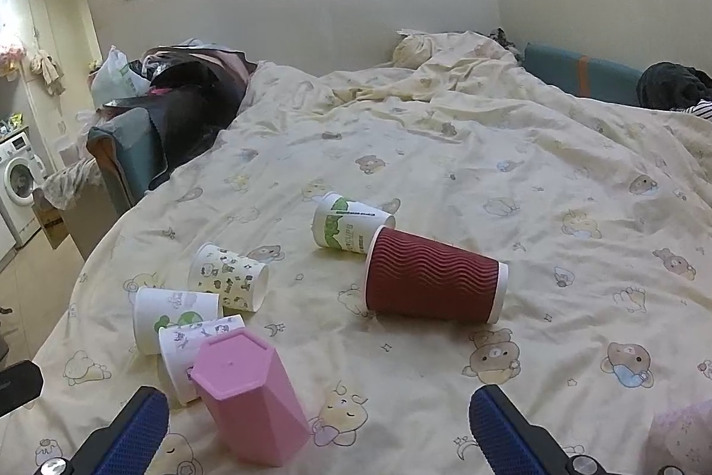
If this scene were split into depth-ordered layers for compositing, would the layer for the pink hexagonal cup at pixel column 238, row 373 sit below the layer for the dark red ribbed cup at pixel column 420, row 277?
no
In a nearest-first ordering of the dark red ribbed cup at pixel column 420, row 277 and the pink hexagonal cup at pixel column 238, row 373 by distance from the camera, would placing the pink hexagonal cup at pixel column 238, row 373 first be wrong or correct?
correct
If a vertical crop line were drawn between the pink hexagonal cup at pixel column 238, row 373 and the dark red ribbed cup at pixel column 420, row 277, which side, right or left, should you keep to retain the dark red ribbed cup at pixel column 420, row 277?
right
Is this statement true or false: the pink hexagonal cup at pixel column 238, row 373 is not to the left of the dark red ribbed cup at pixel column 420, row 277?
false
